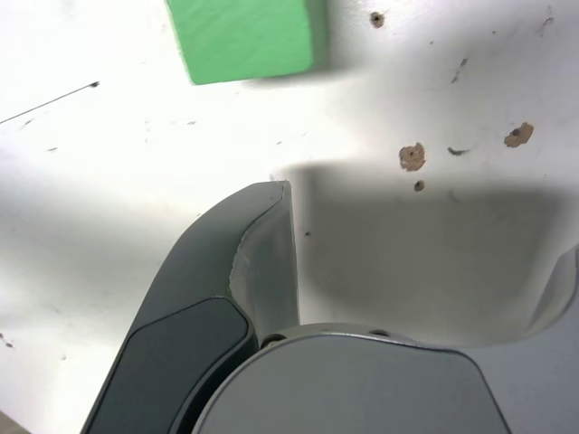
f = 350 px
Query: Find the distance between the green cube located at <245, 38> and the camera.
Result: Roughly 10.8 centimeters from the viewpoint.
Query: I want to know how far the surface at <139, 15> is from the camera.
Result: That's 14.1 centimeters.
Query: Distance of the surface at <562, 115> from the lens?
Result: The depth is 12.9 centimeters.
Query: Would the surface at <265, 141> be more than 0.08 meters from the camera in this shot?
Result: yep
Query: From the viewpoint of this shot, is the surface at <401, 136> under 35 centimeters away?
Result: yep
